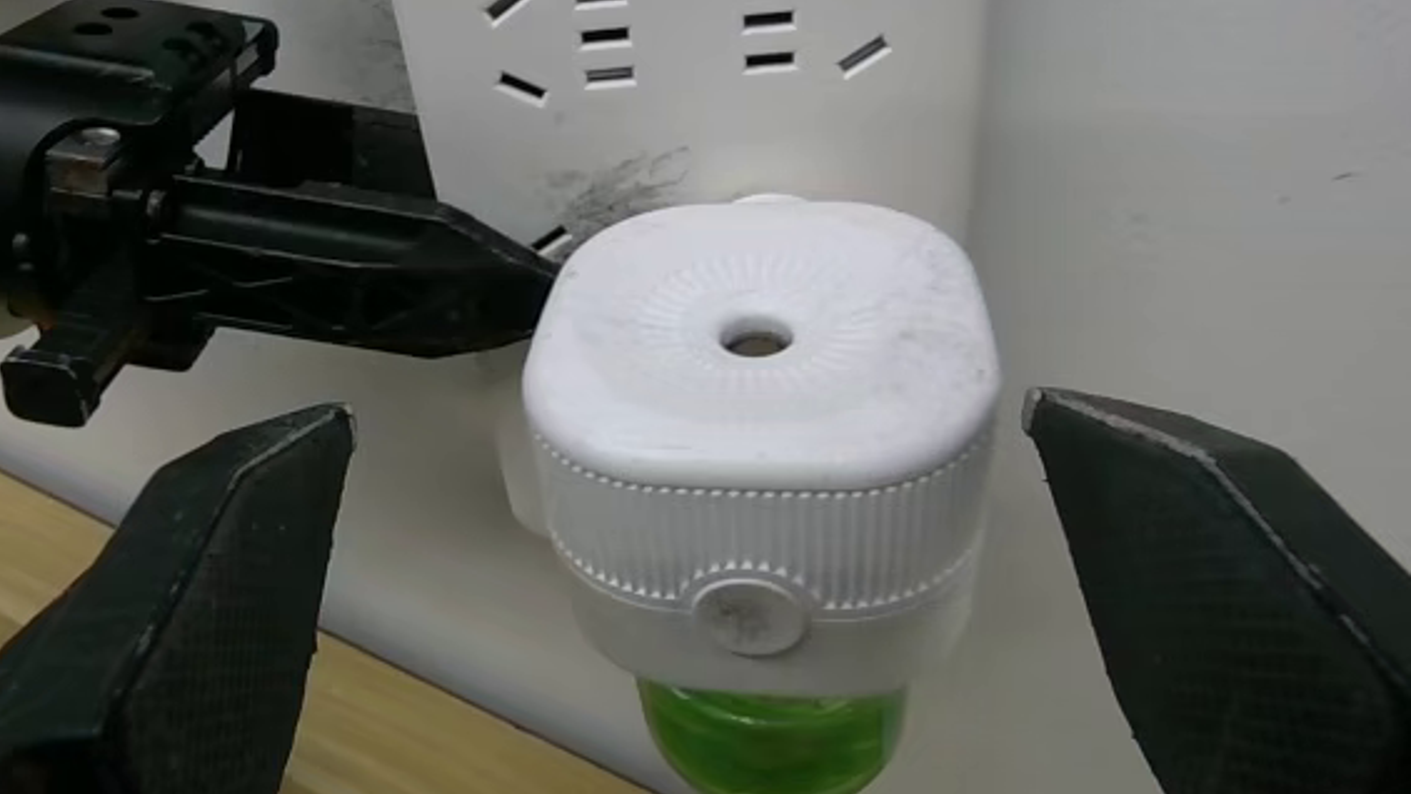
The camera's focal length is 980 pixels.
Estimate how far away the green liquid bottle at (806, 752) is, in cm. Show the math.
Real size ≈ 3.6 cm
Opposite edges: (660, 747), (892, 756)
Size in the image = √((892 - 660)² + (756 - 747)²) = 232 px
Distance = focal length × real size / size in the image = 980 × 3.6 / 232 = 15.2 cm
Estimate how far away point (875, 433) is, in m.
0.10
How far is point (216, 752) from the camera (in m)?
0.07
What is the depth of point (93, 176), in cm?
14.9
